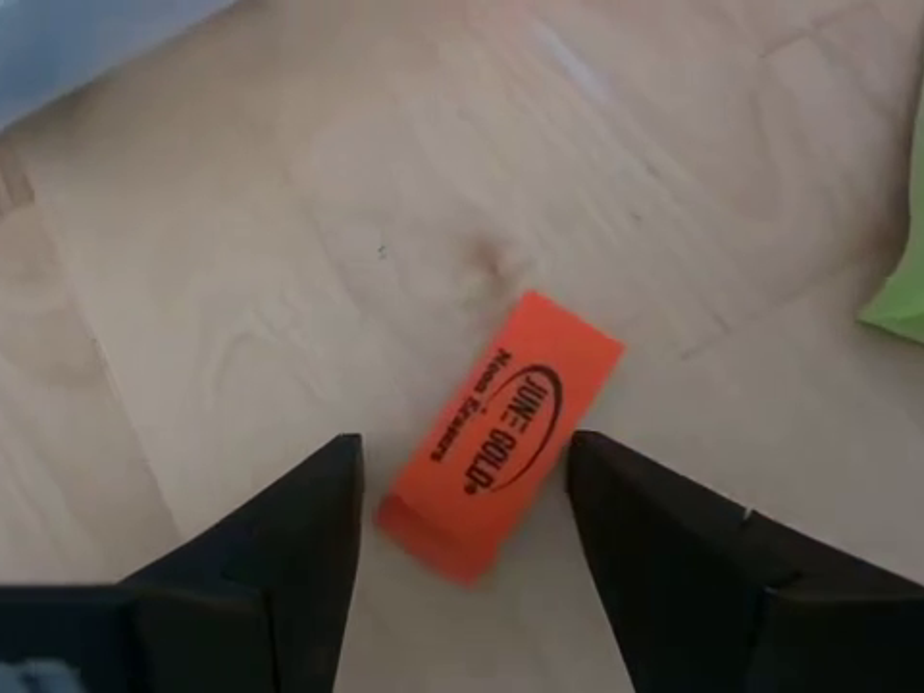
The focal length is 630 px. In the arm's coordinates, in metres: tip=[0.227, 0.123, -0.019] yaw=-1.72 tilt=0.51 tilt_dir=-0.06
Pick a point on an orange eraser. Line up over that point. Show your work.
Orange eraser: at (499, 434)
Where the gripper would land: (466, 456)
Error right in the picture: about 0.005 m
Error up in the picture: about 0.004 m
Picture right, in the arm's axes = (cos(yaw), sin(yaw)) = (cos(-1.72), sin(-1.72)) = (-0.149, -0.989)
Picture up, in the arm's axes = (-sin(yaw), cos(yaw)) = (0.989, -0.149)
Move = error right * picture right + error up * picture up = 0.005 * (-0.149, -0.989) + 0.004 * (0.989, -0.149) = (0.003, -0.006) m
New position = tip + move = (0.227, 0.123) + (0.003, -0.006) = (0.230, 0.117) m
Length of the move = sqrt(0.003^2 + (-0.006)^2) = 0.007 m
Lined up before the move (within 0.02 m)? 0.007 < 0.02, so yes
